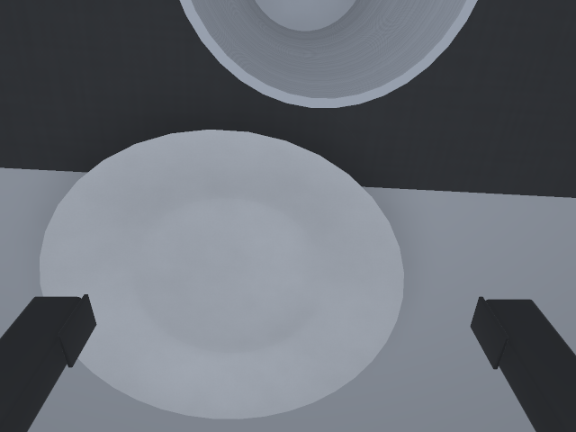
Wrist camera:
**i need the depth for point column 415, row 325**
30.0 centimetres.

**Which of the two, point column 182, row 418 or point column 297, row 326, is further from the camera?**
Point column 182, row 418.

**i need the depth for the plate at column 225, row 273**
26.6 centimetres.

